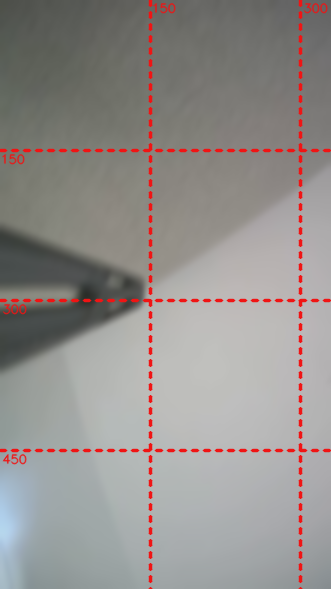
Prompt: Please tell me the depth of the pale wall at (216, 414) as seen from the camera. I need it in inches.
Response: About 22.7 inches.

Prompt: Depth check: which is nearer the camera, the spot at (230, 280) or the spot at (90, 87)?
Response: The spot at (90, 87).

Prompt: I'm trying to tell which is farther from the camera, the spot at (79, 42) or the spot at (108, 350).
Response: The spot at (108, 350).

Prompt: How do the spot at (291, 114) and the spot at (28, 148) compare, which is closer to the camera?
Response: The spot at (28, 148).

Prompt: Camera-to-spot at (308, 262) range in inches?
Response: About 20.8 inches.

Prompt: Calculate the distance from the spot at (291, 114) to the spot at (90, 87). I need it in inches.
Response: About 8.0 inches.

